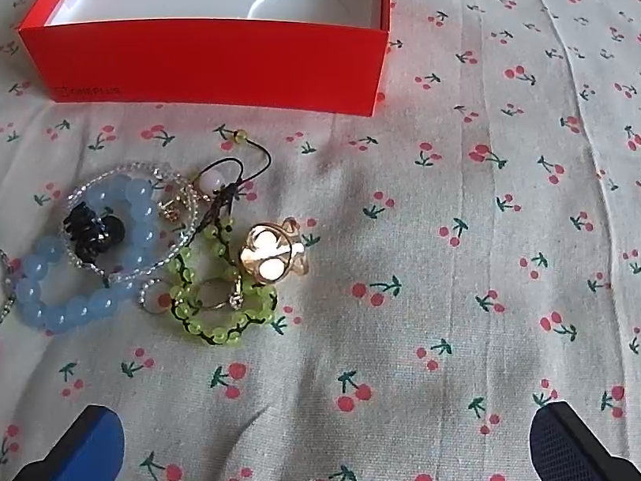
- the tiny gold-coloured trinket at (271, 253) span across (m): 0.027
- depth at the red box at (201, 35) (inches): 7.4
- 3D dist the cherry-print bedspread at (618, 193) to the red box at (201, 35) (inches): 8.5
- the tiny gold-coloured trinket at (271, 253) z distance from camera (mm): 192
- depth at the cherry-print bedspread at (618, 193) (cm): 21.8
